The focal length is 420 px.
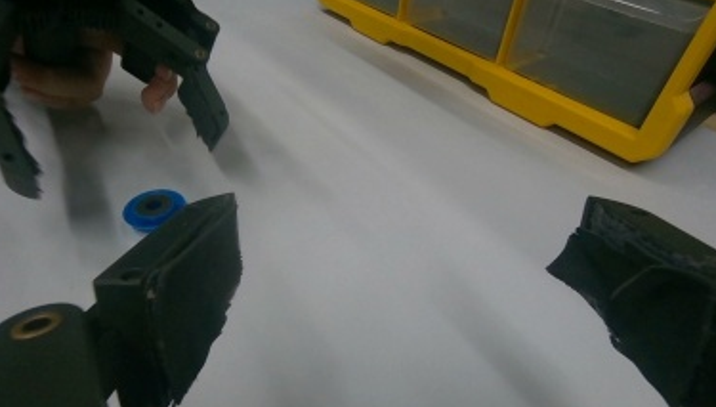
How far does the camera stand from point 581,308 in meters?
0.19

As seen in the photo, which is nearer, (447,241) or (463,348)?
(463,348)

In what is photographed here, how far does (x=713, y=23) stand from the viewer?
0.707 feet

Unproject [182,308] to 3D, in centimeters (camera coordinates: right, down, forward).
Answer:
(-2.9, 1.7, 7.0)

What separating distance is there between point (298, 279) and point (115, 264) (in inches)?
5.07

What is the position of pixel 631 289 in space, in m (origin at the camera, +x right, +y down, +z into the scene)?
(0.052, 0.016, 0.078)

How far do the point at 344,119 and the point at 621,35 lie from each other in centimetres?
18.9

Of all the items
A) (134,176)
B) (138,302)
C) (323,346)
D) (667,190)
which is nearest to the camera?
(138,302)

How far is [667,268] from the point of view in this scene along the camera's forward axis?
0.07 metres

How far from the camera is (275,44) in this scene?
1.313ft

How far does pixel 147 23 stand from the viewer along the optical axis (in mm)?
203

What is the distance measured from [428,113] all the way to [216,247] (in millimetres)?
264

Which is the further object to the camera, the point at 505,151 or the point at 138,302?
the point at 505,151

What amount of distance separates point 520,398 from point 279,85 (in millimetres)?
279

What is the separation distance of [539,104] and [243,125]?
0.712ft

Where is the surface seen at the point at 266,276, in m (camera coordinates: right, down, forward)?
(-0.042, 0.033, 0.192)

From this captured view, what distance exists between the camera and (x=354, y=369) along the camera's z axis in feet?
0.53

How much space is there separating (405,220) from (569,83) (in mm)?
175

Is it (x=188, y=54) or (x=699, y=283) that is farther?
(x=188, y=54)

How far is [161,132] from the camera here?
27.5 cm

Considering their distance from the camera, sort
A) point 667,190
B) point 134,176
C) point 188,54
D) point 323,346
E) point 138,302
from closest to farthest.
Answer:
point 138,302, point 323,346, point 188,54, point 134,176, point 667,190

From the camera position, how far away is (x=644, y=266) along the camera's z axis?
0.249 feet

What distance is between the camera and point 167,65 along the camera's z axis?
0.712ft
